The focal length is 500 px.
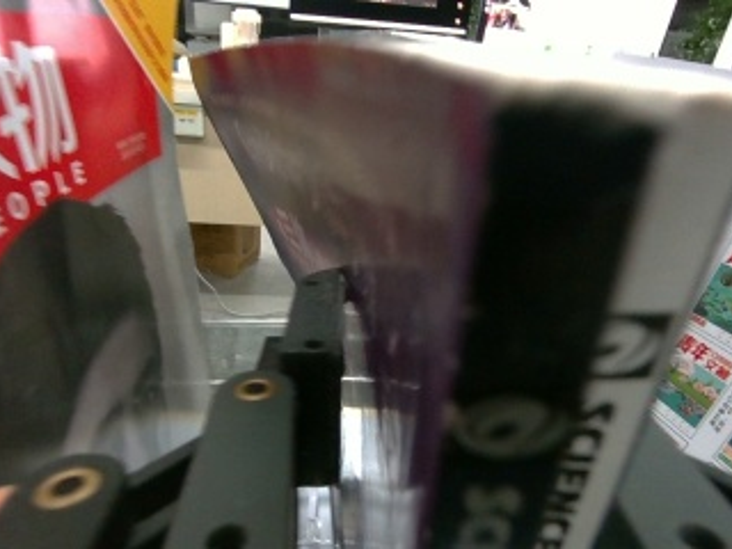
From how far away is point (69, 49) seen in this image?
4.93 inches

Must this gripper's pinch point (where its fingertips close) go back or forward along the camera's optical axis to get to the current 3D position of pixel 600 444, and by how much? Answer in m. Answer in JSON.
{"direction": "back", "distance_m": 0.068}

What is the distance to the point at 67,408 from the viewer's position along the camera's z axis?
0.121 metres

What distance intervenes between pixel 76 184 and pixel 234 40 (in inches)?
64.25

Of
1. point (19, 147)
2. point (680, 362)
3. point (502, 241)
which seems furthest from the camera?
point (680, 362)

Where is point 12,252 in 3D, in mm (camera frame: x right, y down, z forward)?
(-74, -5, 101)

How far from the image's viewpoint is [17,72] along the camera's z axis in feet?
0.345

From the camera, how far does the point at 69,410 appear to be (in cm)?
12.3

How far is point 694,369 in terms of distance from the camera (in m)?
0.180

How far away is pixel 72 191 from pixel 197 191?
4.534 ft

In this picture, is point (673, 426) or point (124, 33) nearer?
point (124, 33)

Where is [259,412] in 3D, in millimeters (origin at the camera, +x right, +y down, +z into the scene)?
(-15, 19, 67)

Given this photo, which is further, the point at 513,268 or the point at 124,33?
the point at 124,33

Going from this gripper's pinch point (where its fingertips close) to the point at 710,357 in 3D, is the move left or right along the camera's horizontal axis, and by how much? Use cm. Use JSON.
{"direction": "right", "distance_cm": 11.4}

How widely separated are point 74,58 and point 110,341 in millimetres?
80

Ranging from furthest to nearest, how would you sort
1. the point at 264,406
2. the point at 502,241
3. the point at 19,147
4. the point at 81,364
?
the point at 81,364, the point at 19,147, the point at 264,406, the point at 502,241

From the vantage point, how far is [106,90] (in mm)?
145

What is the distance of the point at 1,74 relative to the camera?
0.328 feet

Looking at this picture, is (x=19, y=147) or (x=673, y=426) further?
(x=673, y=426)

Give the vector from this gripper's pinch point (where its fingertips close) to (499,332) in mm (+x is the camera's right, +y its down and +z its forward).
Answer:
(5, -3, -73)

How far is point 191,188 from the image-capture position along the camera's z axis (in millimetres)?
1422

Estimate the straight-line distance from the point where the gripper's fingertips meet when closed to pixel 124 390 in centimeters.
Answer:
9.7

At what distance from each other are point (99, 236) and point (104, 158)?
0.024 meters

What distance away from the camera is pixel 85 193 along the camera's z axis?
133 mm

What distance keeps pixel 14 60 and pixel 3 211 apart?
0.034 metres

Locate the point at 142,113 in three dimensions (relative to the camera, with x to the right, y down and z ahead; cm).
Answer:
(-7.8, -5.6, 17.0)
